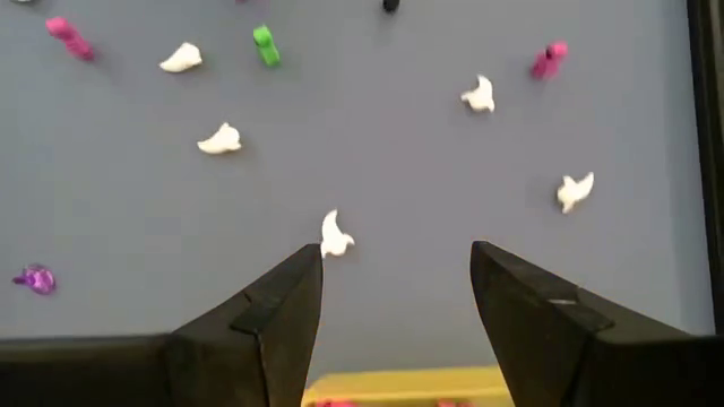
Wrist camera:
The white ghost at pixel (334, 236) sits 26.0 cm from the camera.
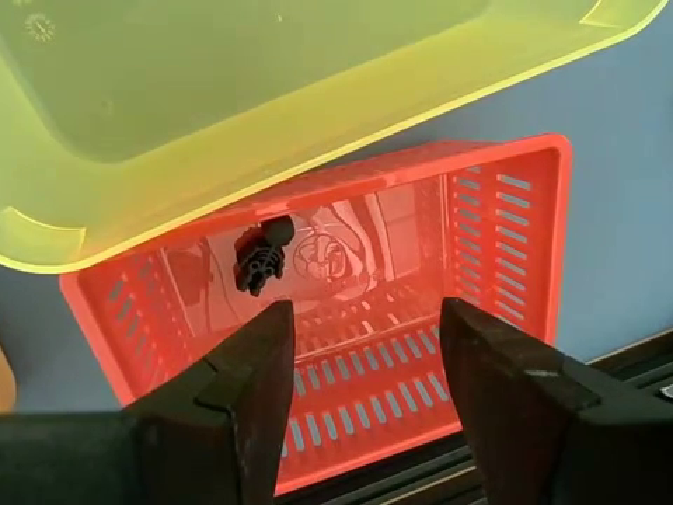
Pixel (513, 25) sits 15.1 cm from the camera.
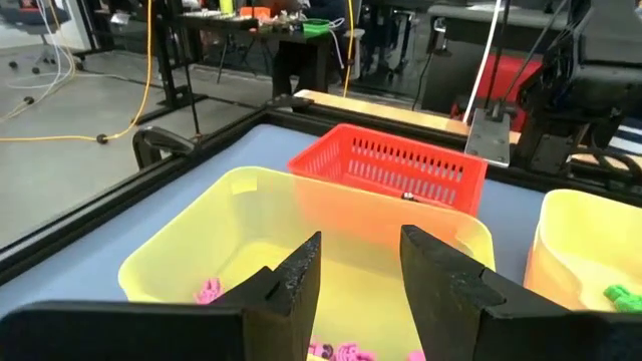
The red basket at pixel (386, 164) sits 34.5 cm from the camera.
